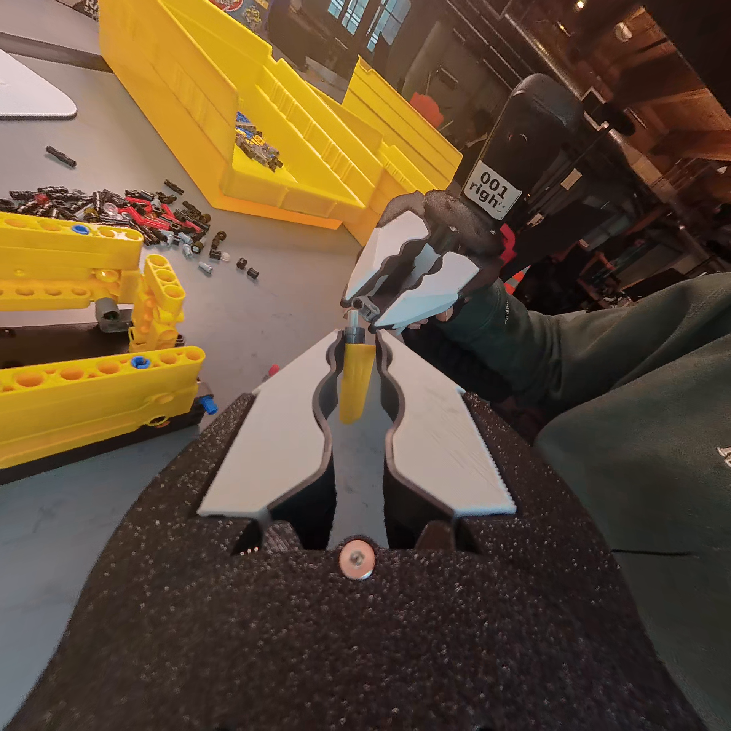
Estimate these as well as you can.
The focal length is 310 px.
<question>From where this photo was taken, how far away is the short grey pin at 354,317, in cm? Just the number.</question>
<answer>14.5</answer>
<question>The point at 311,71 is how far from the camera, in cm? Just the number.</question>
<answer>99.1</answer>
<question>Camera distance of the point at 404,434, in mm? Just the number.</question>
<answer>82</answer>
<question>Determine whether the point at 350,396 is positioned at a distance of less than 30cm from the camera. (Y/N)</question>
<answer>Y</answer>
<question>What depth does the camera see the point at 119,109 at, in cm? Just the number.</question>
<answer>31.2</answer>
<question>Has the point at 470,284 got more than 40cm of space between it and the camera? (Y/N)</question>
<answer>N</answer>
